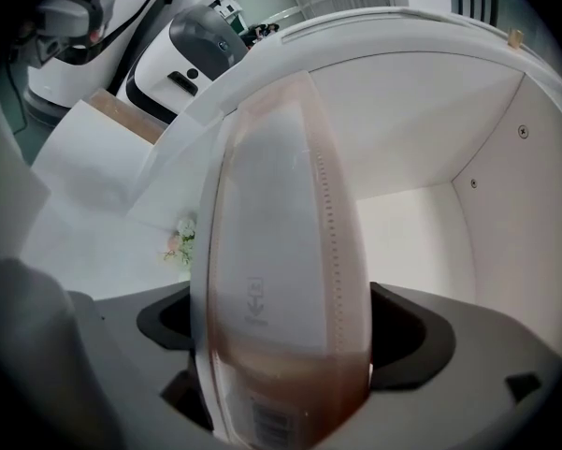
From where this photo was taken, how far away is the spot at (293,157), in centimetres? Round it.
6
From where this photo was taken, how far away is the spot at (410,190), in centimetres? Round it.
20
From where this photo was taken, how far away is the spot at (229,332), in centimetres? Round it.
5
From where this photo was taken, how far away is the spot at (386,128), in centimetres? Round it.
10
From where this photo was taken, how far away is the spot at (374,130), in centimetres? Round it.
10
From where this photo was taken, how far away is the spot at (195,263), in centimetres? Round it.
6
